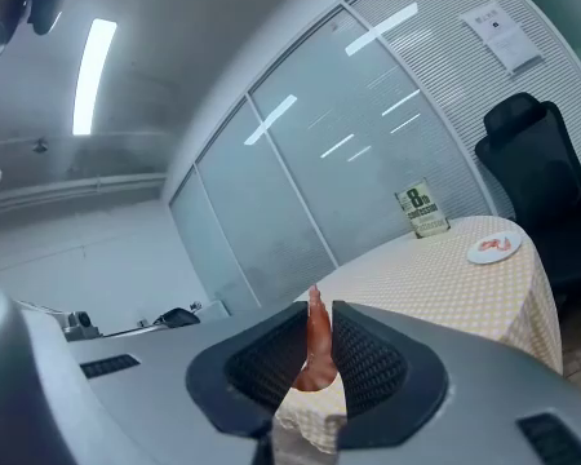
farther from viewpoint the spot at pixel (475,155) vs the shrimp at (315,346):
spot at pixel (475,155)
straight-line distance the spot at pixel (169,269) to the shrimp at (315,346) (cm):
304
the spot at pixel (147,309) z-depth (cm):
225
